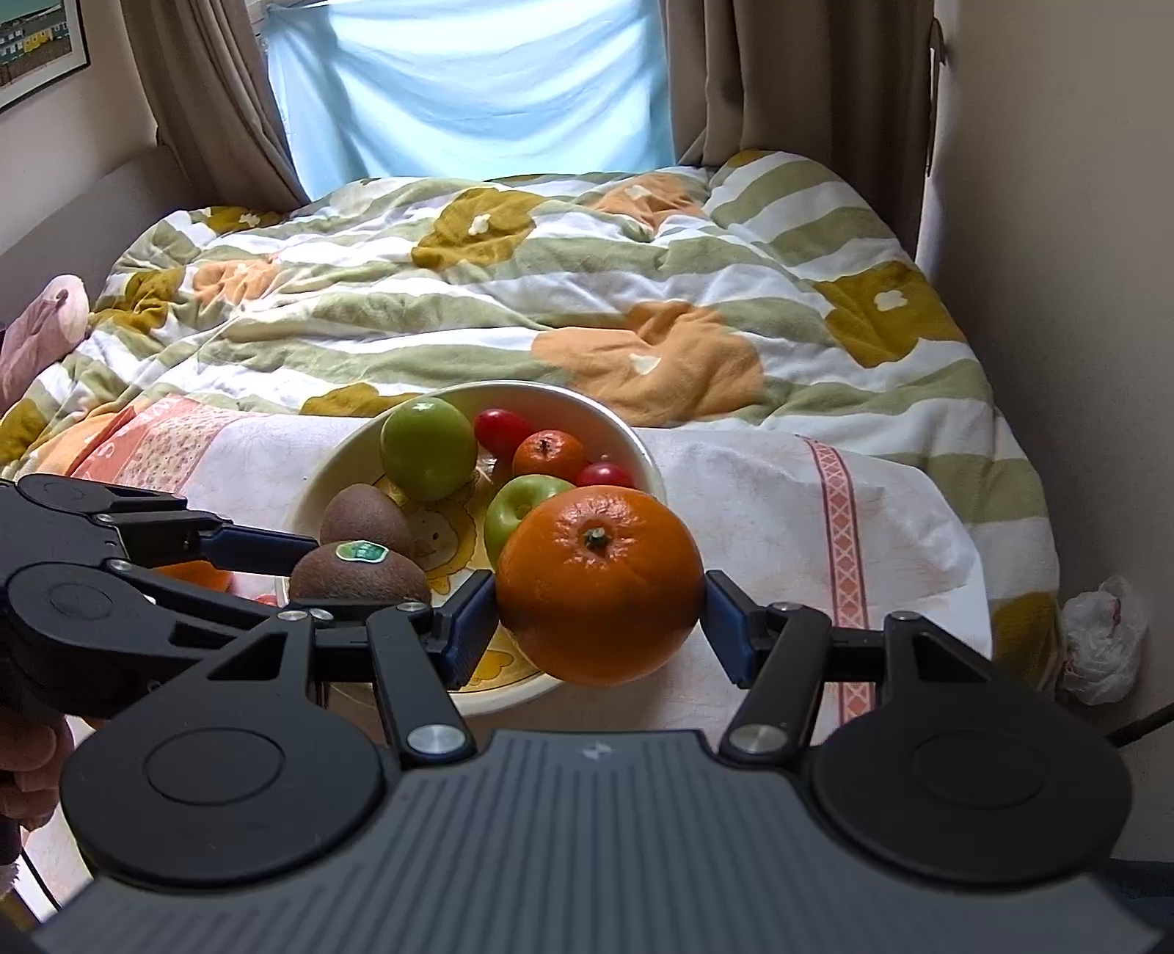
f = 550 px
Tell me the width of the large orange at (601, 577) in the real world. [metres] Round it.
0.05 metres
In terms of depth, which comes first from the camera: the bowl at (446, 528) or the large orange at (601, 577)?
the large orange
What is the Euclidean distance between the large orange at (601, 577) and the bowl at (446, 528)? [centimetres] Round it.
19 centimetres
